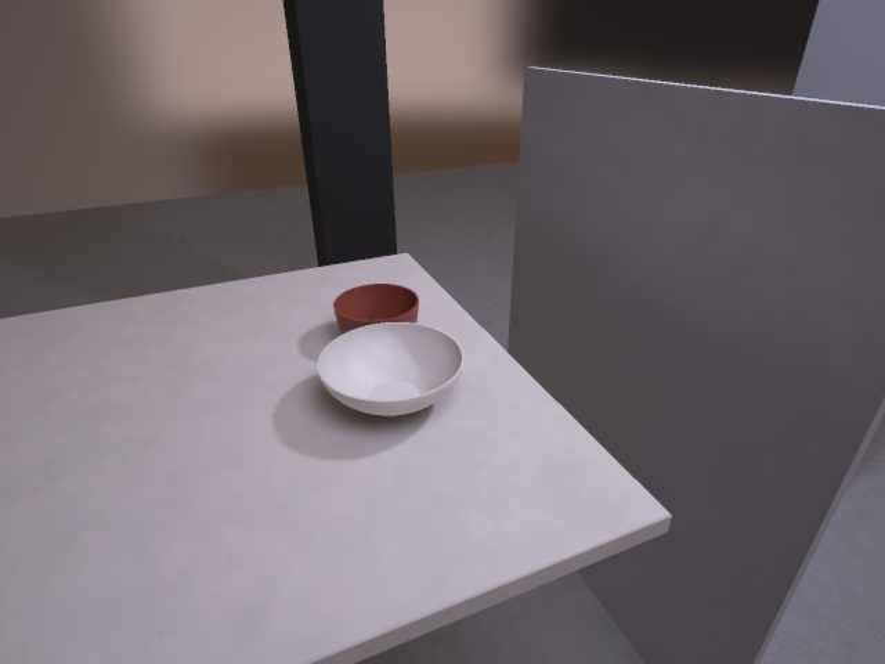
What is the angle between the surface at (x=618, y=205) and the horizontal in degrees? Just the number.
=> 90
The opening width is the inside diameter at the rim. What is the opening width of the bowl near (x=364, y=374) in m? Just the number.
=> 0.197
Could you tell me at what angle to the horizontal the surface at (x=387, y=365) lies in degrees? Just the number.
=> 35
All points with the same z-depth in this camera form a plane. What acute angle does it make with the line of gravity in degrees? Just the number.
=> 30
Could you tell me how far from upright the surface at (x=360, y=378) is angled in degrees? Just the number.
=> 55
